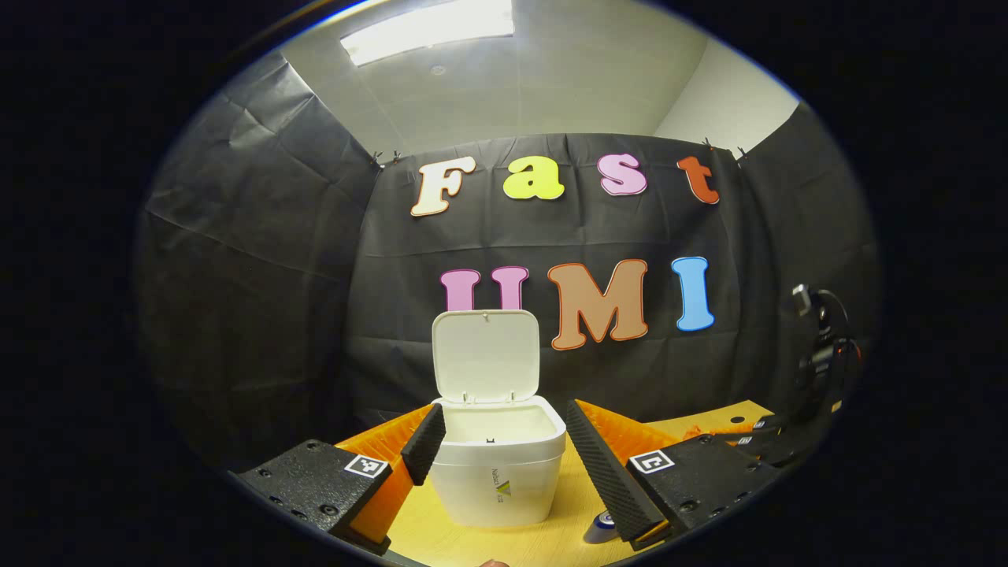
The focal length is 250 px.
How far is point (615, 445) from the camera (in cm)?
8.1
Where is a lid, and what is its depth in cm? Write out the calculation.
Position in the image: (484, 339)
Endpoints: (433, 356), (539, 356)
Size in pixels = 539 - 433 = 106 px
Actual size ≈ 18.9 cm
Depth = focal length × actual size / size in pixels = 250 × 18.9 / 106 = 44.6 cm
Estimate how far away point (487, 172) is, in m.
0.906
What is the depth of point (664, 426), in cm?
54.2
